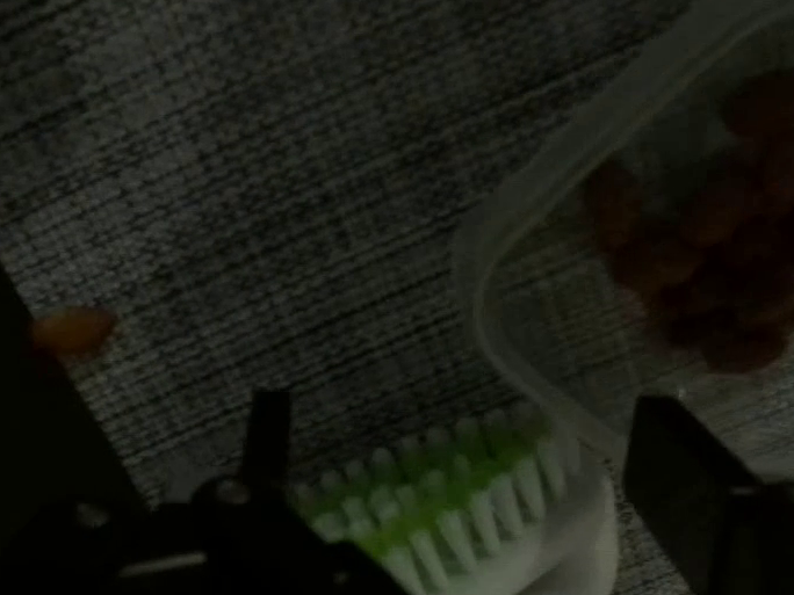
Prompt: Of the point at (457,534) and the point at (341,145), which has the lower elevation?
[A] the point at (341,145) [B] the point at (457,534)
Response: [A]

